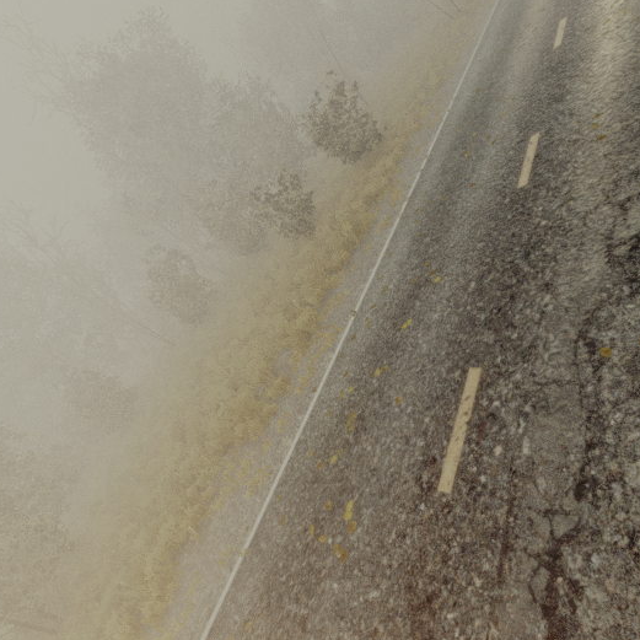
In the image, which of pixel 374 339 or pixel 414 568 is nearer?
pixel 414 568

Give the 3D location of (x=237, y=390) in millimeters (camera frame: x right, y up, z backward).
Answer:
(-2550, -2126, -12270)

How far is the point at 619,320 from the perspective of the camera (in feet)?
12.6

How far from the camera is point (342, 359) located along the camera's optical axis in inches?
307

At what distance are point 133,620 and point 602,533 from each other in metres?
8.81

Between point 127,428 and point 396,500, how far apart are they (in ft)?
68.2

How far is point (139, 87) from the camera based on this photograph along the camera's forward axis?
803 inches

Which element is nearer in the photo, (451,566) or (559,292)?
(451,566)

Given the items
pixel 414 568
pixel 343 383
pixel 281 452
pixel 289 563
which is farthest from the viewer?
pixel 281 452

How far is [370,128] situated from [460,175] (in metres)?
8.47

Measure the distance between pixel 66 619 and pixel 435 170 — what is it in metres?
15.1

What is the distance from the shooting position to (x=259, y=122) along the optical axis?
23.5 meters

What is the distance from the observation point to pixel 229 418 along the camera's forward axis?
417 inches

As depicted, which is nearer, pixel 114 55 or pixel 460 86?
pixel 460 86

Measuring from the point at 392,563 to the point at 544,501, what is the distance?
1.69 metres

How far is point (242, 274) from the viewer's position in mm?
22612

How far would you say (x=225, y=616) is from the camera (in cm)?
591

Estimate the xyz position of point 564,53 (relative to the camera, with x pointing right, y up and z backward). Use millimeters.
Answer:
(5215, 5706, -8119)

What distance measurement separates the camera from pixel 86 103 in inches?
795

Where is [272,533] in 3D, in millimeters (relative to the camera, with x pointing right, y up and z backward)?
(-734, -3236, -6183)

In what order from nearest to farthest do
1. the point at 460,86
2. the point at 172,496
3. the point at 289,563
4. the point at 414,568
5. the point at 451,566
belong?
1. the point at 451,566
2. the point at 414,568
3. the point at 289,563
4. the point at 172,496
5. the point at 460,86

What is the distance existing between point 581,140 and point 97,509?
18813 millimetres

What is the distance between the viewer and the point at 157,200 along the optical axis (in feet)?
76.6
